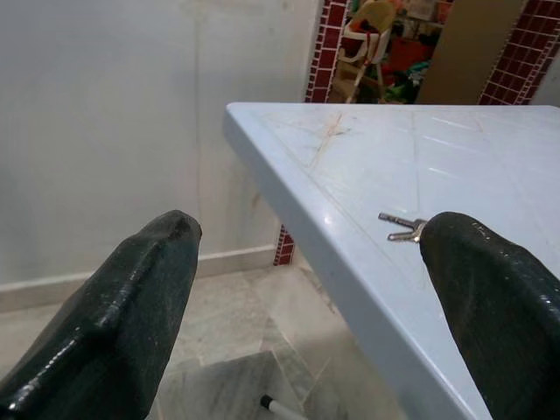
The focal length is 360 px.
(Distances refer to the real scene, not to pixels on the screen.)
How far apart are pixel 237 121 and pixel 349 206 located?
0.206 m

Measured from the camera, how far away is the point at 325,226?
0.893 ft

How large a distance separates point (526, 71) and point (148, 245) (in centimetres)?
160.9

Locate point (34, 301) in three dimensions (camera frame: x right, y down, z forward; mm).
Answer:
(-686, 268, 987)

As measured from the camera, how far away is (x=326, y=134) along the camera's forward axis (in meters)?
0.442

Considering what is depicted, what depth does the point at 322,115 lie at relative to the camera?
49.8 centimetres

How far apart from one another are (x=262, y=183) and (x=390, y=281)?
6.91 inches

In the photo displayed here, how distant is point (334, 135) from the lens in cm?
44.3

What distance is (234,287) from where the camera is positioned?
1176 millimetres

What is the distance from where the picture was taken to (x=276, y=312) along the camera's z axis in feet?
3.651

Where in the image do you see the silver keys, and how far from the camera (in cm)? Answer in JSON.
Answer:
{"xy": [402, 226], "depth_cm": 28.6}

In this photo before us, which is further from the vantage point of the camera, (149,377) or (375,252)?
(375,252)

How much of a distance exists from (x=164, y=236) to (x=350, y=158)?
33.2 centimetres

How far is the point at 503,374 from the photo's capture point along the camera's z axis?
2.69 inches

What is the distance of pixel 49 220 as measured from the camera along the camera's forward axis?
90.2 centimetres

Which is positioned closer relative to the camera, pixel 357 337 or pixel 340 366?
pixel 357 337

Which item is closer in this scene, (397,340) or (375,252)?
(397,340)

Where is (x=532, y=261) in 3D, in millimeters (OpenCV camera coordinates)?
(50, 11, 70)
